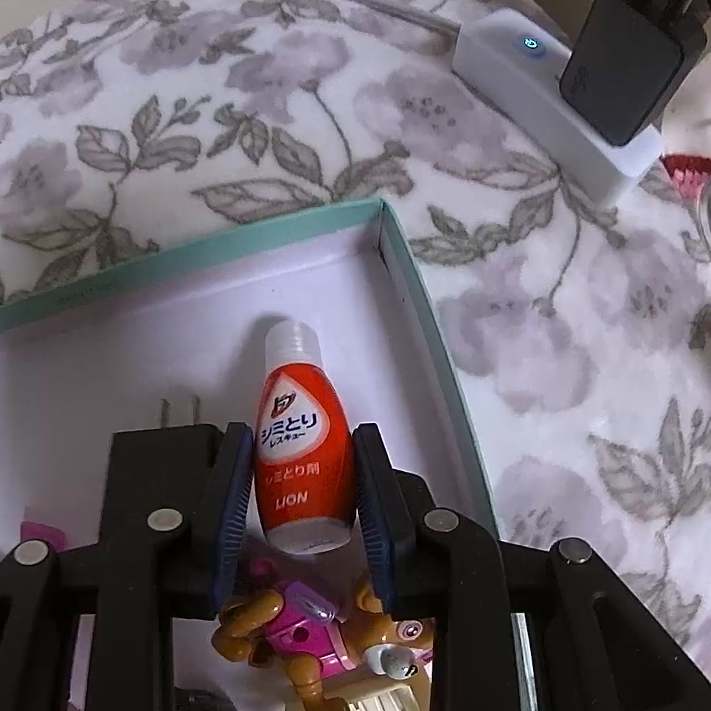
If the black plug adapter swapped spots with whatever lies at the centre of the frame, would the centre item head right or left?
Right.
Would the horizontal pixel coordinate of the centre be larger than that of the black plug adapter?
No.
